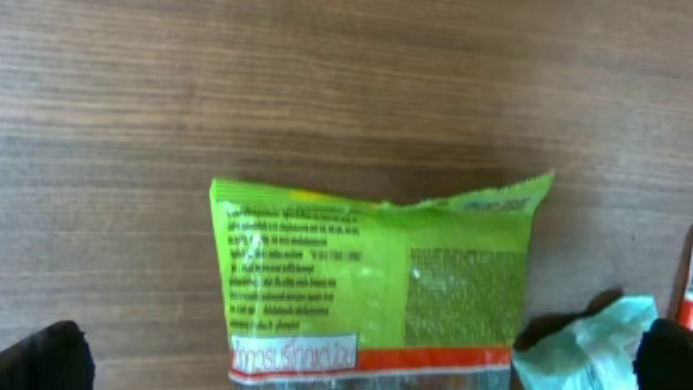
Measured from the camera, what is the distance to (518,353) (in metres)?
0.253

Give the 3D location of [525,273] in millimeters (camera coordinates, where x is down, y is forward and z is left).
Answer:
(37, 260, -84)

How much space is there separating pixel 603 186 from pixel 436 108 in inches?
3.81

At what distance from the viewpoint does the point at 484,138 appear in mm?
247

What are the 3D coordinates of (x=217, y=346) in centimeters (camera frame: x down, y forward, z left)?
(6.0, 22.7, 5.1)

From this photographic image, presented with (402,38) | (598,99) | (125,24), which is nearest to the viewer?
(125,24)

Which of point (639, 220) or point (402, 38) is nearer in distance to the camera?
point (402, 38)

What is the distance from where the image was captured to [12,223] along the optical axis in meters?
0.203

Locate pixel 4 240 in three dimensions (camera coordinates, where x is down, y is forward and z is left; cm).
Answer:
(1.6, 20.3, 12.3)

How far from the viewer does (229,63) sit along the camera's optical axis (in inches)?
8.51

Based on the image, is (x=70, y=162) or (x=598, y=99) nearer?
(x=70, y=162)

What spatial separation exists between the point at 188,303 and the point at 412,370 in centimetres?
9.1

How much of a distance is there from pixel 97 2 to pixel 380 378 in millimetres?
175

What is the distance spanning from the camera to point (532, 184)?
22.8 cm

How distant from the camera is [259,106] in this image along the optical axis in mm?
221

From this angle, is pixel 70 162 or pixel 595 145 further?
pixel 595 145

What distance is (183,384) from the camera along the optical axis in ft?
0.740

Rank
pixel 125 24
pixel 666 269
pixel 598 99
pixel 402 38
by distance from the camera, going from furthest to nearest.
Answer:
pixel 666 269 > pixel 598 99 > pixel 402 38 > pixel 125 24

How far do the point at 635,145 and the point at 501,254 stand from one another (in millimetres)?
100

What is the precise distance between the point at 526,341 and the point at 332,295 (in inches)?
4.48

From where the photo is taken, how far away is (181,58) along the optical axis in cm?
21.1

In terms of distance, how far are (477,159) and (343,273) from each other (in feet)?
0.282

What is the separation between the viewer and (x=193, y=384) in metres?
0.226
